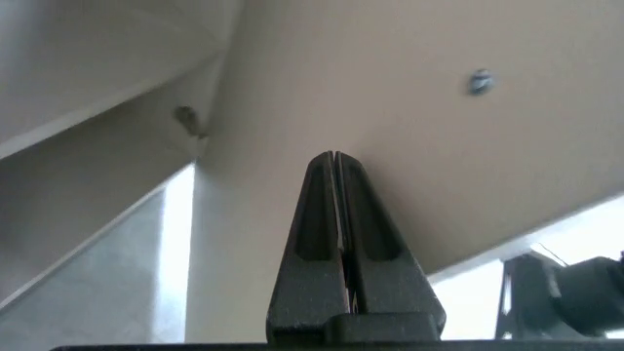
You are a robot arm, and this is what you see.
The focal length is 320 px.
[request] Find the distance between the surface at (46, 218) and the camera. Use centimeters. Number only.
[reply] 48.6
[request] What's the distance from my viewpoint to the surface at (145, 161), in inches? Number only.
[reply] 24.2
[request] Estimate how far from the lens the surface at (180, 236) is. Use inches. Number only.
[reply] 27.0
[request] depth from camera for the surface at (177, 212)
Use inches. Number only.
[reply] 27.8
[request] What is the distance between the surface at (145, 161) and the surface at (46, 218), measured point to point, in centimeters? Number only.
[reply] 18.4
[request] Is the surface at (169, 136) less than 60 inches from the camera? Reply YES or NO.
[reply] YES
